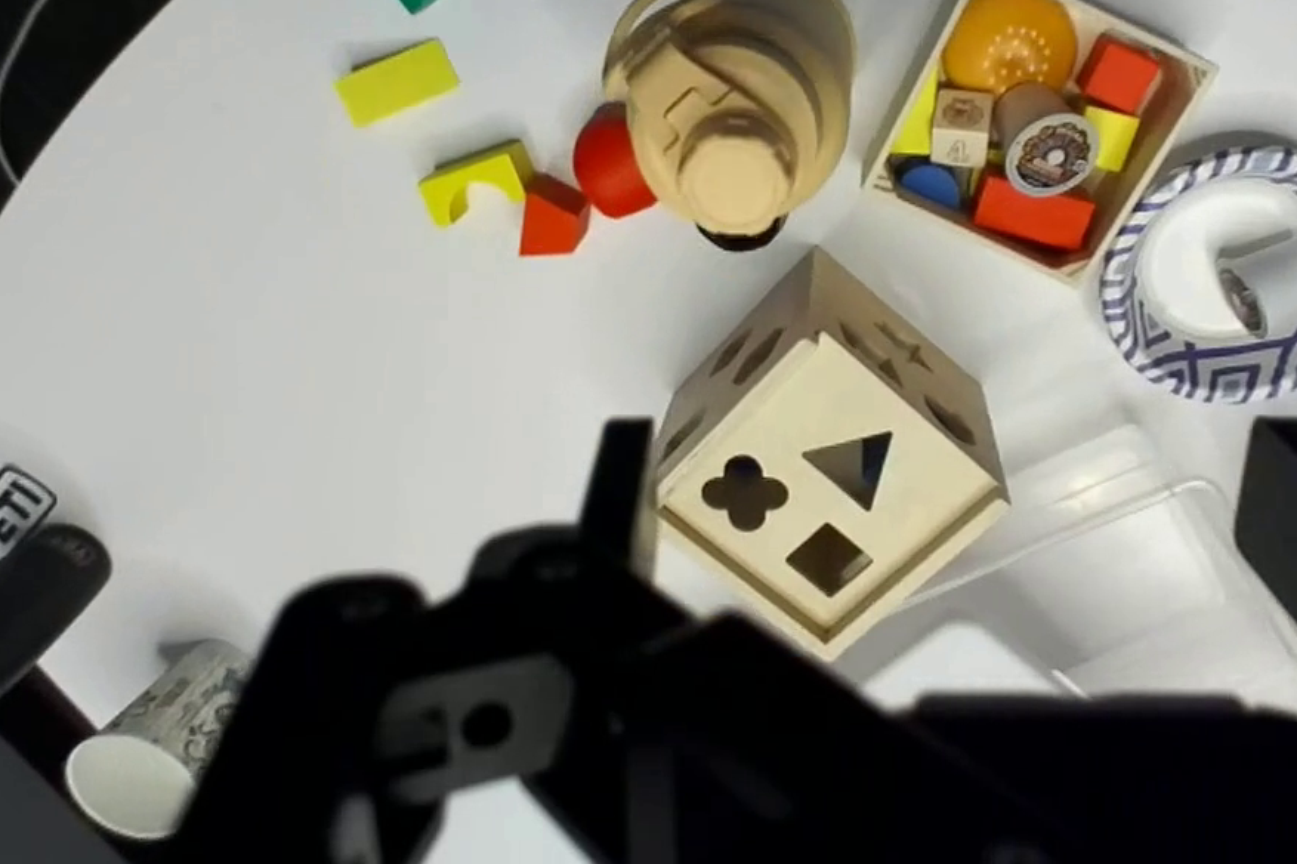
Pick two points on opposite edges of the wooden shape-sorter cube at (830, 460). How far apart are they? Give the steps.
Physical size: about 18.3 cm
Edges: (726, 574), (935, 346)
Apparent size = sqrt((935 - 726)^2 + (574 - 346)^2) = 309 px
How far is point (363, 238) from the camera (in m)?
0.70
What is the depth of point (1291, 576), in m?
0.14
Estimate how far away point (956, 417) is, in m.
0.59
